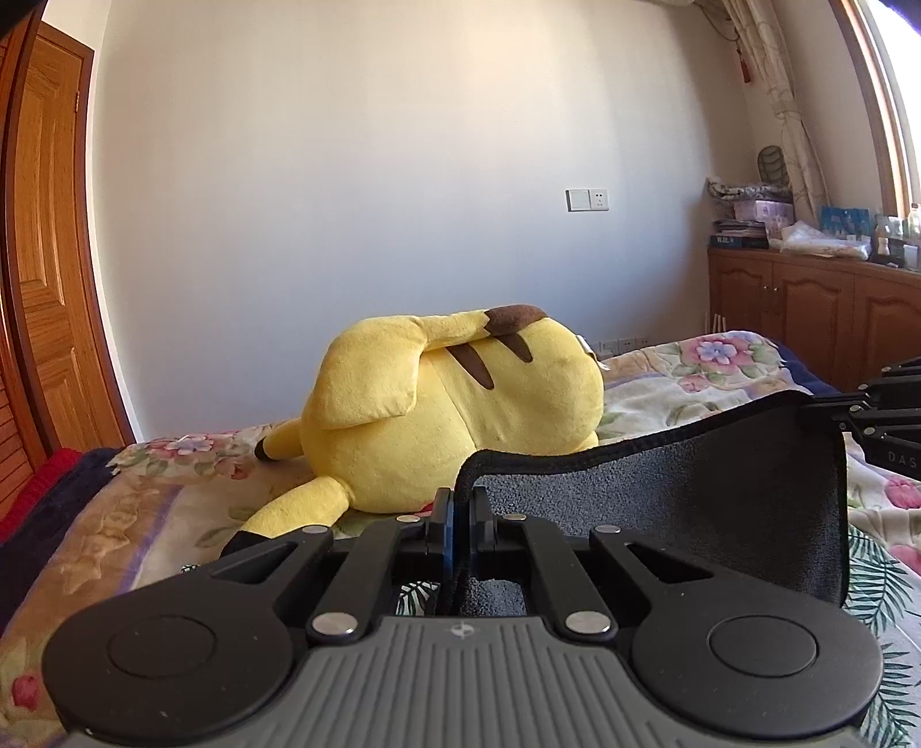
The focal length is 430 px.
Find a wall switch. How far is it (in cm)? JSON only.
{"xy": [596, 195], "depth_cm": 140.9}
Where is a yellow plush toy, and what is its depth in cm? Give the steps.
Pixel: (407, 396)
Opposite edges: (397, 316), (430, 502)
Span in pixels = √((430 − 397)² + (502 − 316)²) = 189 px
Real span ≈ 21.3 cm
Depth = focal length × real span / span in pixels = 430 × 21.3 / 189 = 48.5 cm
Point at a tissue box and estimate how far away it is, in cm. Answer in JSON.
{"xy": [775, 214], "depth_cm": 120.9}
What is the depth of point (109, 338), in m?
1.204
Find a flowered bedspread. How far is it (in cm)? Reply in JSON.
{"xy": [177, 499], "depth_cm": 49.2}
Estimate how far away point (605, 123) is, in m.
1.318
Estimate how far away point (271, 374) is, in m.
1.432
